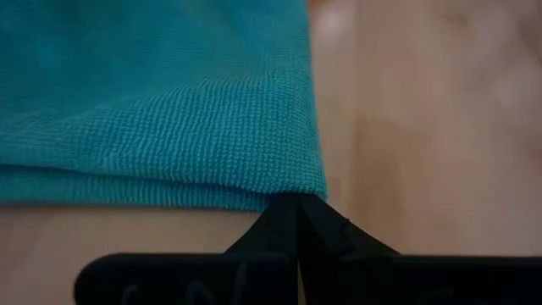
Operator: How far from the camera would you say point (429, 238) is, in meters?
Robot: Its depth is about 0.097 meters.
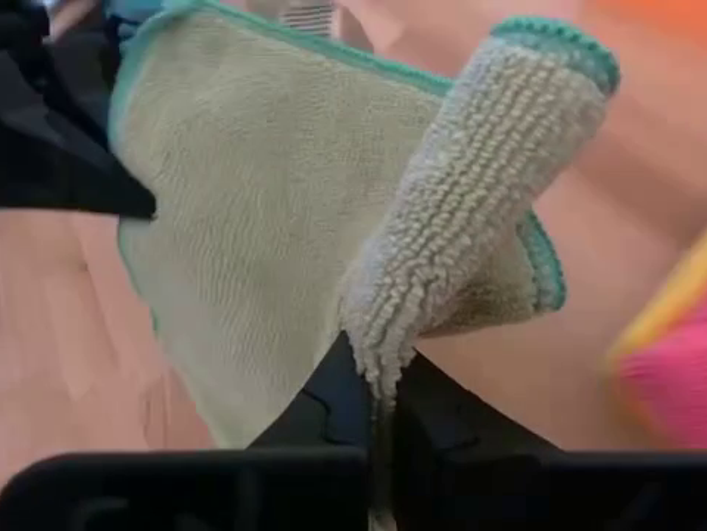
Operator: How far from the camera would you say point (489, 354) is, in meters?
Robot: Its depth is about 0.239 meters.
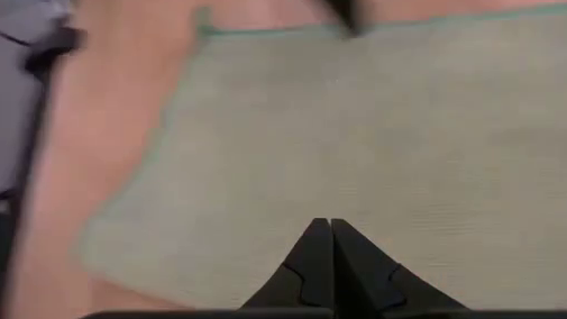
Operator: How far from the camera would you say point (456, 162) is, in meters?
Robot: Its depth is about 0.202 meters.
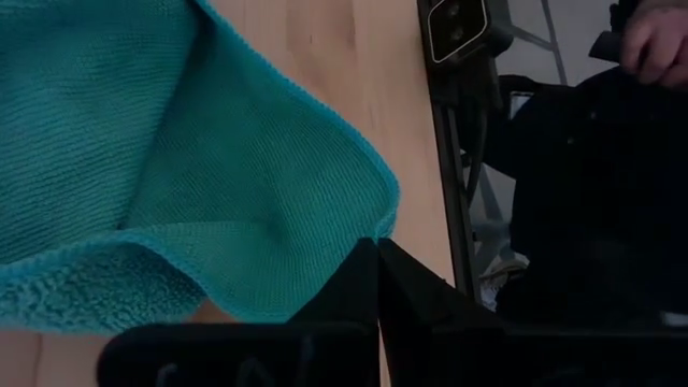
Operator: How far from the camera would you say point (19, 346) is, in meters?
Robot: Its depth is about 0.117 meters.
